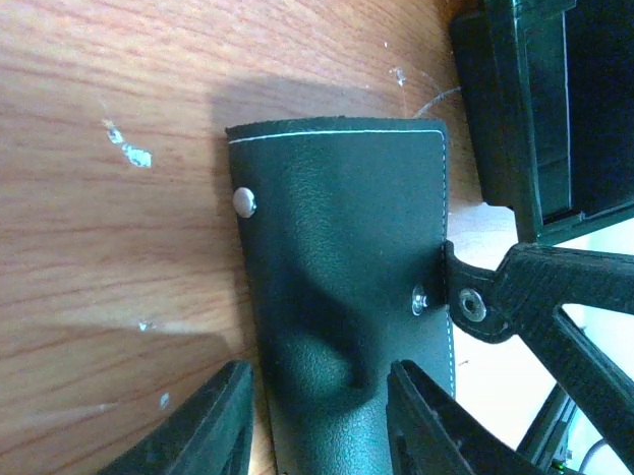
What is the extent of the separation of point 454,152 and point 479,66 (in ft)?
0.126

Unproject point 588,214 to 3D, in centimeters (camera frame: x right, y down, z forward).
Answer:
(13.0, -1.1, 19.1)

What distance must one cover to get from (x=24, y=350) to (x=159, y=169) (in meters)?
0.039

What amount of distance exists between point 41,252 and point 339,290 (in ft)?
0.202

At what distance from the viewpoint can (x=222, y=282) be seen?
92 mm

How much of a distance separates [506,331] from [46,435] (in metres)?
0.106

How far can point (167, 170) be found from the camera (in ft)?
0.264

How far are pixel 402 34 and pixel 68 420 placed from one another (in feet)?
0.504

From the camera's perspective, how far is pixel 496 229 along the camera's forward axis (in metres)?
0.243

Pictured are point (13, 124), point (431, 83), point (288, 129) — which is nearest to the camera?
point (13, 124)

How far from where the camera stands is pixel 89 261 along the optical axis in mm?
70

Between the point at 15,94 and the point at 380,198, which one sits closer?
the point at 15,94

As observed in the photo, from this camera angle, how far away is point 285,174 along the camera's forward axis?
8.7 cm

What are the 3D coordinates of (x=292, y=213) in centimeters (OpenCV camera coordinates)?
(-0.5, -0.5, 8.9)

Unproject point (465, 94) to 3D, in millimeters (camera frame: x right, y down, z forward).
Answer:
(70, -67, 187)

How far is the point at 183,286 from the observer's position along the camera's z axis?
0.278ft

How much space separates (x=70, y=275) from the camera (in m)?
0.068

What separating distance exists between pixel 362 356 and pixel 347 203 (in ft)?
0.131

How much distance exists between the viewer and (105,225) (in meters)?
0.072

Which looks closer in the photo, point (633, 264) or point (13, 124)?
point (13, 124)

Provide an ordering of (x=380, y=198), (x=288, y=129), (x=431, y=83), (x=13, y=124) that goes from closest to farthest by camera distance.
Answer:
1. (x=13, y=124)
2. (x=288, y=129)
3. (x=380, y=198)
4. (x=431, y=83)

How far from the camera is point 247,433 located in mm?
94

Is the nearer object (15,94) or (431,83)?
(15,94)
